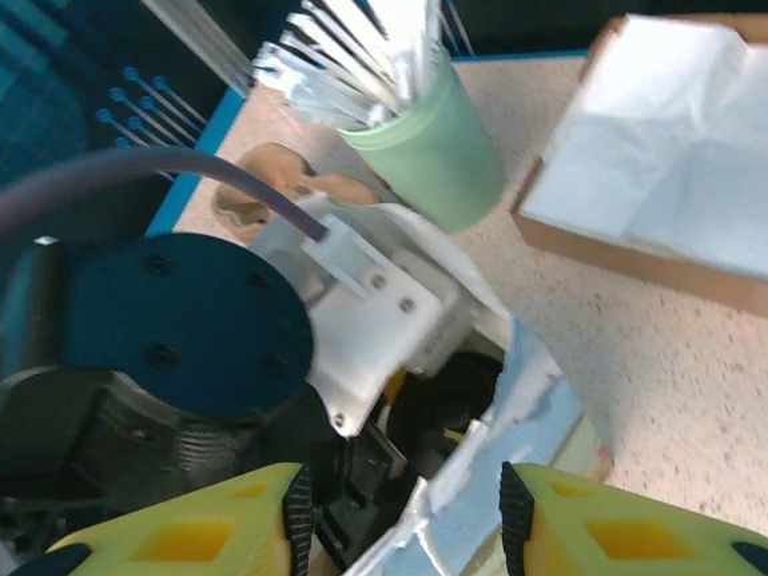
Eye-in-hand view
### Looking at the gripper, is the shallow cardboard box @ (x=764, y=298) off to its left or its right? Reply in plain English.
The answer is right.

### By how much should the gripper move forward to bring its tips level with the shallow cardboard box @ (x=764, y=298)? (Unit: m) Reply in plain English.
The shallow cardboard box @ (x=764, y=298): 0.234m.

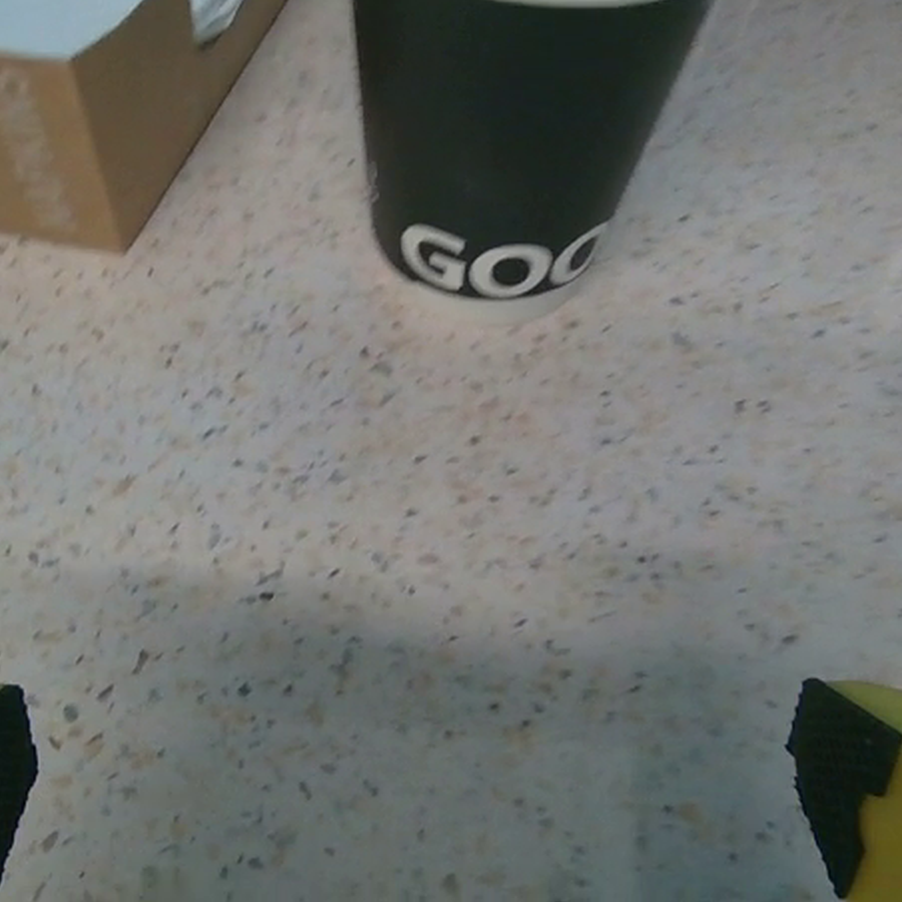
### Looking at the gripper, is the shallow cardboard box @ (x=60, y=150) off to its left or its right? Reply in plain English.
The answer is left.

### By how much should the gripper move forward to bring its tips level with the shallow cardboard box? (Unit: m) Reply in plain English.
The shallow cardboard box: 0.143m.

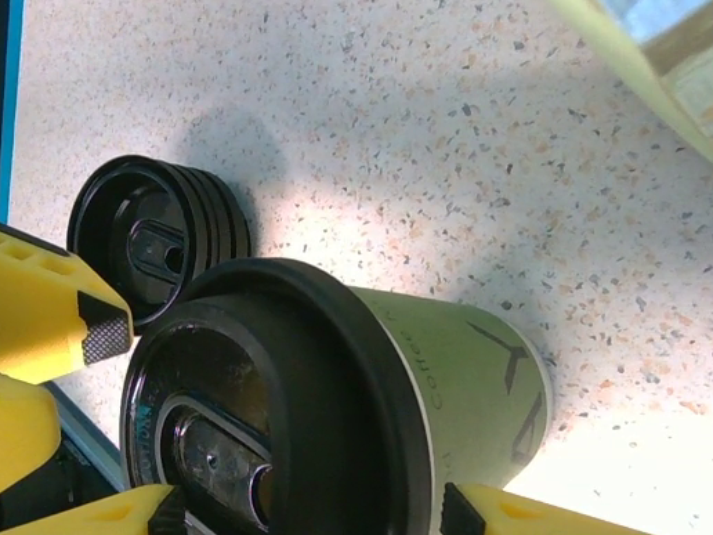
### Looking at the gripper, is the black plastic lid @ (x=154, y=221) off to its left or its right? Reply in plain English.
The answer is left.

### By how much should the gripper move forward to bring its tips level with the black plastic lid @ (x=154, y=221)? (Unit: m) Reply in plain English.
The black plastic lid @ (x=154, y=221): 0.205m.

